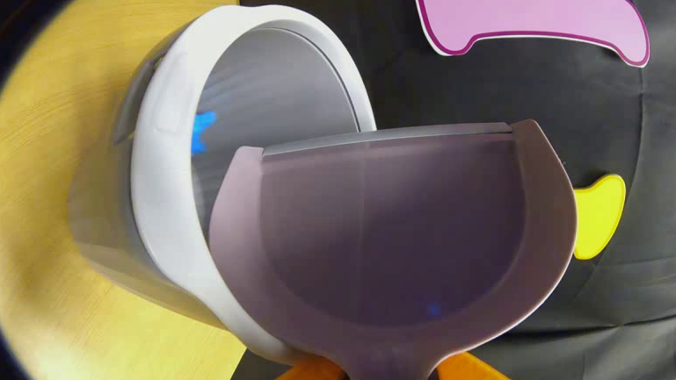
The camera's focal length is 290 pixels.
Find out if point (x=509, y=57) is farther than 20 cm from the camera
Yep
I'm wondering how far point (x=439, y=296) is from point (x=509, y=57). Measure in centimetres.
It's about 32.4 cm.
Now determine: point (x=439, y=296) or point (x=242, y=176), which is farther from the camera?
I'd go with point (x=242, y=176).
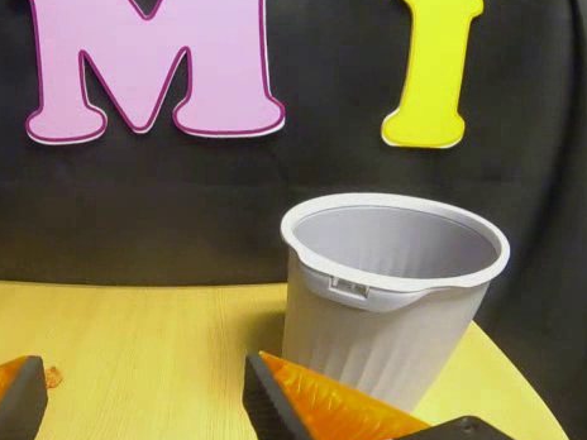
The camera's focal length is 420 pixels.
Find out if point (x=195, y=272) is farther than 50 cm from the camera
Yep
I'm wondering how far point (x=71, y=334) is from point (x=72, y=347). Measure in centimetres.
It's about 3.3 cm.
Now determine: point (x=418, y=282) or point (x=96, y=134), which is farther from the camera?
I'd go with point (x=96, y=134).
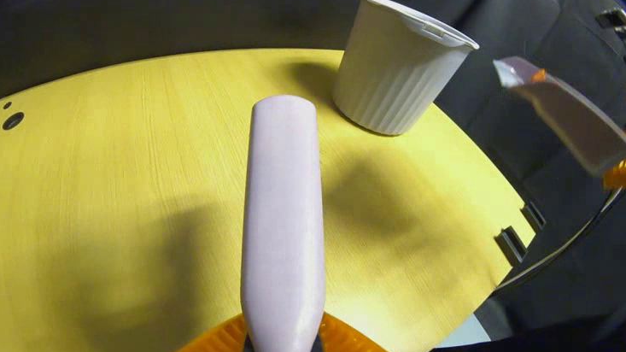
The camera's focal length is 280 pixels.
Find out if point (x=432, y=67) is farther than 20 cm from the camera
Yep
I'm wondering how far point (x=481, y=337) is from point (x=367, y=244). Measure in centimetres.
It's about 121.6 cm.
Now determine: point (x=367, y=244) or point (x=436, y=84), which is farther from the camera?
I'd go with point (x=436, y=84).
